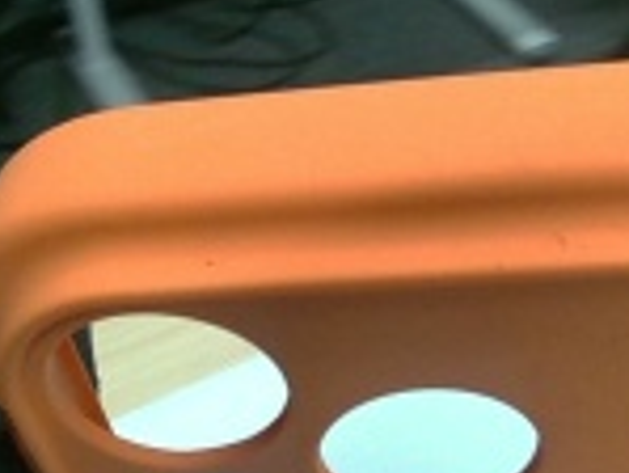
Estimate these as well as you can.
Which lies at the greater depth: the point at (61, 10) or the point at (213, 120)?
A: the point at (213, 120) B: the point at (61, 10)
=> B
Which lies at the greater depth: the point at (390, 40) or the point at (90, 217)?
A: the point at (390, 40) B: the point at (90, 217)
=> A
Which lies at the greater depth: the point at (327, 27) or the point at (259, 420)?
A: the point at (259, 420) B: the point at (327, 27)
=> B
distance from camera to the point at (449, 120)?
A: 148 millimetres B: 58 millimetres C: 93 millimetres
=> B
